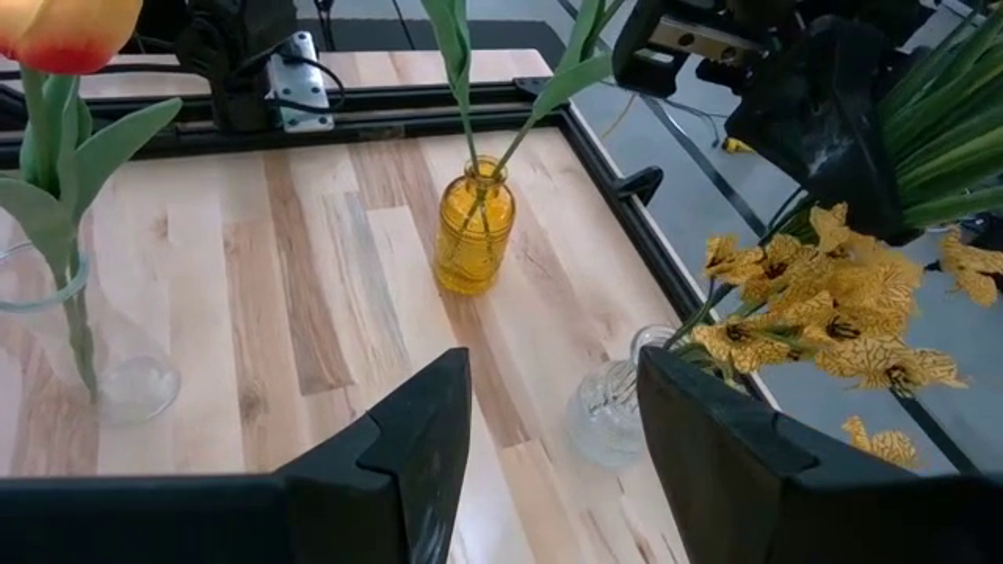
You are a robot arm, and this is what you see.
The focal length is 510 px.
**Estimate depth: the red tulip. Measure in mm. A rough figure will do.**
147 mm.

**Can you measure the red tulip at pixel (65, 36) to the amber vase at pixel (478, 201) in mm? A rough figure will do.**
That's roughly 296 mm.

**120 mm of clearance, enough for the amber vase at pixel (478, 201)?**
Yes

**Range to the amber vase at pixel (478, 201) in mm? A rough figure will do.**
About 423 mm.

